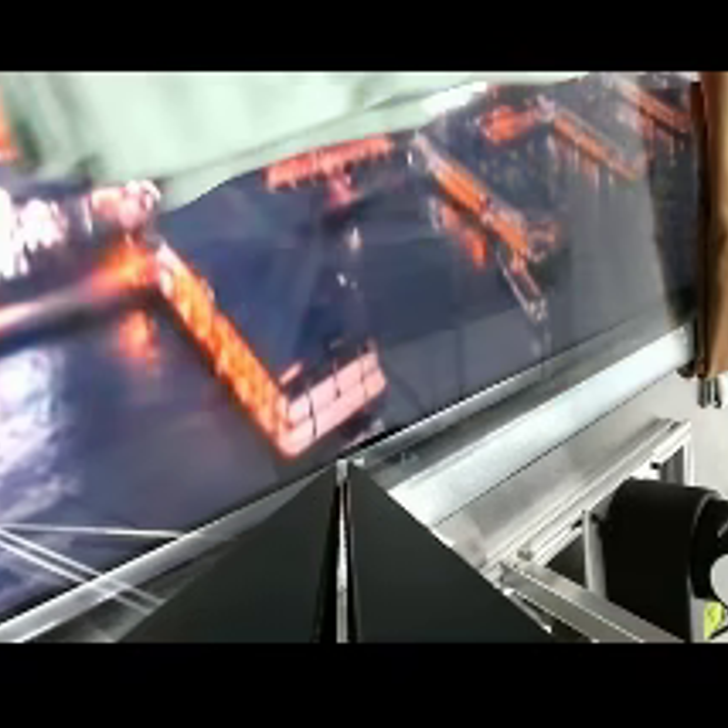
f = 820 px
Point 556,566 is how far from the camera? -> 63.8cm
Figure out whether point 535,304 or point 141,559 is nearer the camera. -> point 141,559
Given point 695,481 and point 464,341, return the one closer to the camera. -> point 464,341
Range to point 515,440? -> 60.8cm
